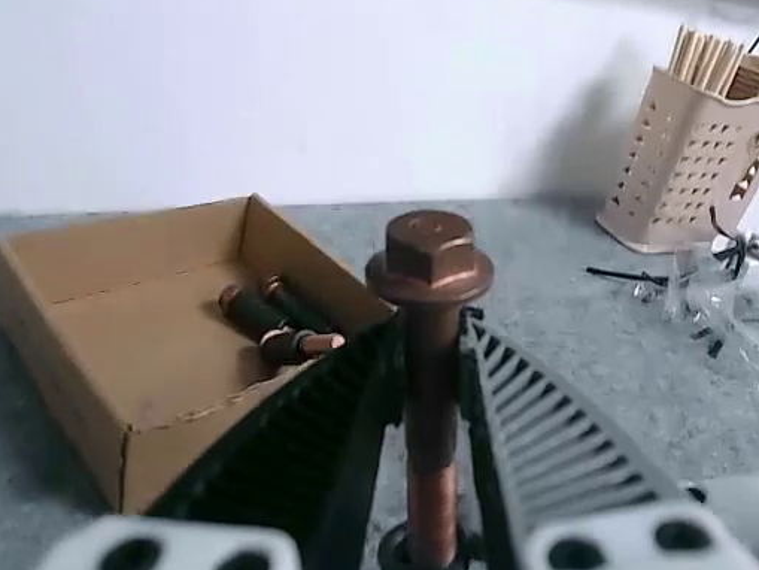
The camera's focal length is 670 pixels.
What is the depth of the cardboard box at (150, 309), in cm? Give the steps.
Real size ≈ 16.2 cm
Edges: (42, 396), (273, 212)
Apparent size = √((273 - 42)² + (396 - 212)²) = 295 px
Depth = focal length × real size / apparent size = 670 × 16.2 / 295 = 36.8 cm
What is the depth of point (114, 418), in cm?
25.1
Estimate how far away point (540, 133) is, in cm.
64.7
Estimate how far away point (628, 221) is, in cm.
63.7
